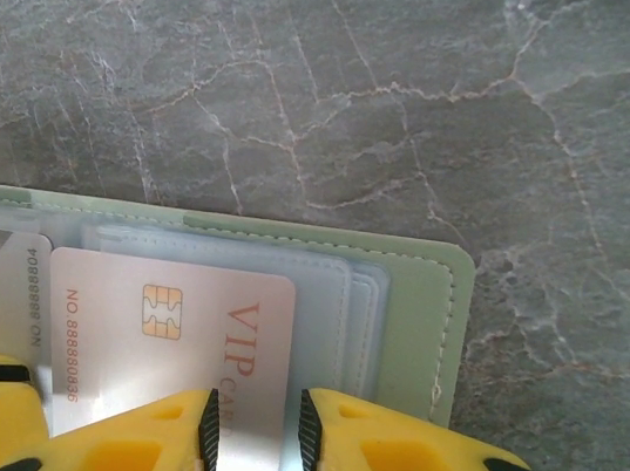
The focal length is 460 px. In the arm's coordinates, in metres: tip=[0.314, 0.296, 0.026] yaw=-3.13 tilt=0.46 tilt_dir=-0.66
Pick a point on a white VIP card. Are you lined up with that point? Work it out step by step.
White VIP card: at (174, 323)
Going straight down, the gripper lands at: (264, 403)
Offset right in the picture: about -0.020 m
Offset up in the picture: about 0.015 m
Picture right, in the arm's axes = (cos(yaw), sin(yaw)) = (cos(-3.13), sin(-3.13)) = (-1.000, -0.012)
Picture up, in the arm's axes = (-sin(yaw), cos(yaw)) = (0.012, -1.000)
Move = offset right * picture right + offset up * picture up = -0.020 * (-1.000, -0.012) + 0.015 * (0.012, -1.000) = (0.020, -0.015) m
Goal = tip + move = (0.314, 0.296) + (0.020, -0.015) = (0.334, 0.281) m
Distance to move = sqrt(0.020^2 + (-0.015)^2) = 0.025 m
Lined up (within 0.02 m)? 0.025 >= 0.02, so no
